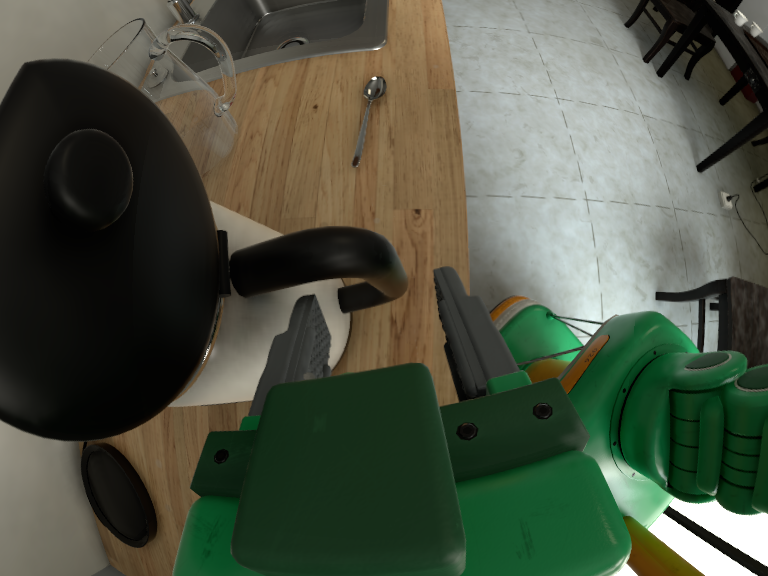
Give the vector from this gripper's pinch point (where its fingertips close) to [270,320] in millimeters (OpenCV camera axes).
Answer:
(-59, 9, 7)

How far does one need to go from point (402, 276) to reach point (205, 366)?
124 millimetres

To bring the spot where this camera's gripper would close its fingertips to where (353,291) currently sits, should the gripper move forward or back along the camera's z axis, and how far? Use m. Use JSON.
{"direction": "forward", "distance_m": 0.108}

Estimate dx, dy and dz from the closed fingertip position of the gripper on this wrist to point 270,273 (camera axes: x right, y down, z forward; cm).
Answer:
(-4.6, -1.5, -2.8)

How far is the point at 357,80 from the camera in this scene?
363mm

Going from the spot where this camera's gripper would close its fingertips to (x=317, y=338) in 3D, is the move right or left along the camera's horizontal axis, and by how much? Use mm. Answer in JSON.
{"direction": "left", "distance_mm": 27}

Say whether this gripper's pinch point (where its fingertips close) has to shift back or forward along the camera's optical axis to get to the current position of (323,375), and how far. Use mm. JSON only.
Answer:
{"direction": "back", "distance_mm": 24}

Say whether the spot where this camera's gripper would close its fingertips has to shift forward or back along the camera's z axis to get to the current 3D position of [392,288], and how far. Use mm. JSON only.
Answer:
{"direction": "forward", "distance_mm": 41}

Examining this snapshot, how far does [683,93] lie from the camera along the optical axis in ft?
4.032

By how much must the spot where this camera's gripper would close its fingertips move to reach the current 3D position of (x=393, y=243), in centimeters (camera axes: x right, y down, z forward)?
(1.2, -5.3, 16.5)

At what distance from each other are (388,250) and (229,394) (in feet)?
0.395

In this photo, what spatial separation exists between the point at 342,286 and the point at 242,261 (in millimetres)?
167

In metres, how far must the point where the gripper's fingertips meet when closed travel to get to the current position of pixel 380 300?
0.101

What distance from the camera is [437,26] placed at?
0.369 metres

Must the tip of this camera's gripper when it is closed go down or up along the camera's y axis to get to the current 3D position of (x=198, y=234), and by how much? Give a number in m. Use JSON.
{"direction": "up", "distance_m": 0.028}

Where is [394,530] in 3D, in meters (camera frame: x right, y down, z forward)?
(0.001, 0.029, 0.030)

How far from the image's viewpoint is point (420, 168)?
333mm

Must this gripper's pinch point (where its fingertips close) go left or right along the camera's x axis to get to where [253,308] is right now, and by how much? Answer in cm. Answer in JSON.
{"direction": "left", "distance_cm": 6.2}

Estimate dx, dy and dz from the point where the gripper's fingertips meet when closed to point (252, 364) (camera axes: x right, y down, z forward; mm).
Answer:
(-68, 33, 1)

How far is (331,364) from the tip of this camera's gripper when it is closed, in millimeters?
143
